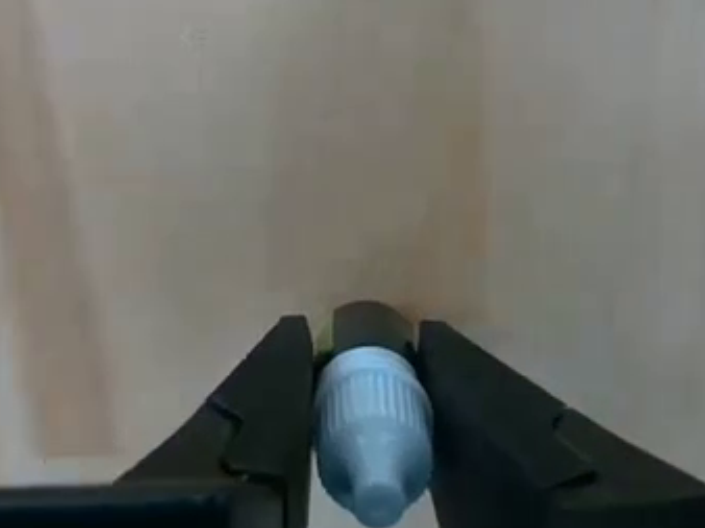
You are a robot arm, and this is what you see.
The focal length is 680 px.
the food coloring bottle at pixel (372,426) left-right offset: 3 mm to the left
